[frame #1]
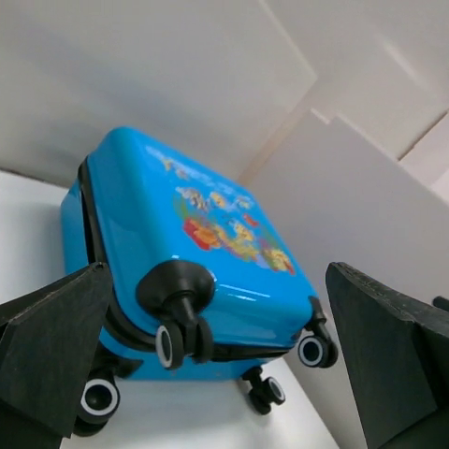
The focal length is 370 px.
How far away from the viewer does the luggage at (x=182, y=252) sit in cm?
Roughly 46.7 cm
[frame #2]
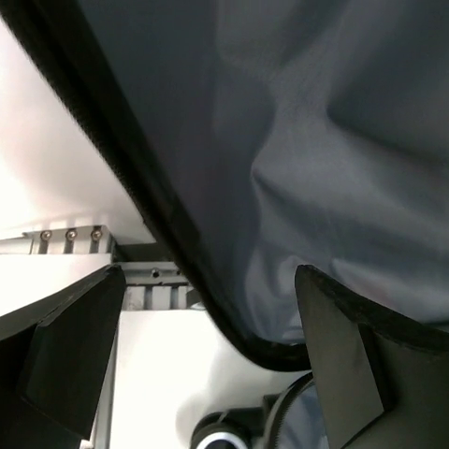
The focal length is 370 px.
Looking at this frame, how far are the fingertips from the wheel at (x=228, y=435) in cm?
Roughly 22.6 cm
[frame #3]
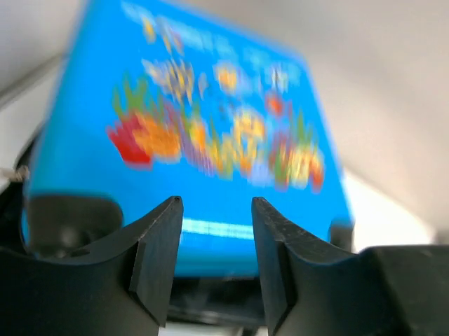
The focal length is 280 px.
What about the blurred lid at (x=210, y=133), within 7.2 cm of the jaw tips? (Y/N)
N
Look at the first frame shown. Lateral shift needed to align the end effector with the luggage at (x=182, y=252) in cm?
Left 5.6 cm
